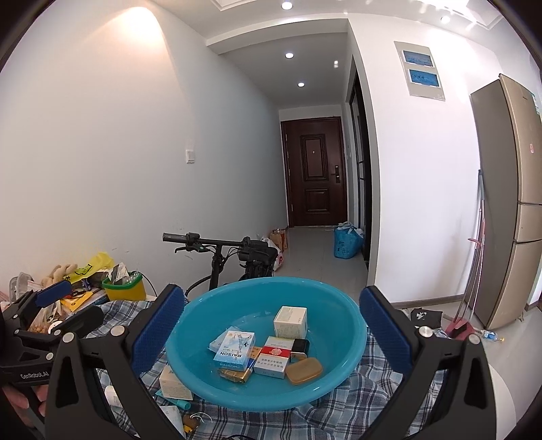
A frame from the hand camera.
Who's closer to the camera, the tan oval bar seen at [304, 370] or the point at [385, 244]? tan oval bar seen at [304, 370]
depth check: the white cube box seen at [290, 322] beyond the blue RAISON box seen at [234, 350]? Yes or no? yes
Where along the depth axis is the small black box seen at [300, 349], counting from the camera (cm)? 33.4
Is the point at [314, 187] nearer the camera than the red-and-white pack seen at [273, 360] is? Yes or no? no
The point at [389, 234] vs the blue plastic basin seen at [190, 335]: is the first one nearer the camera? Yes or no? no
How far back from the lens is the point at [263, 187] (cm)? 286.5
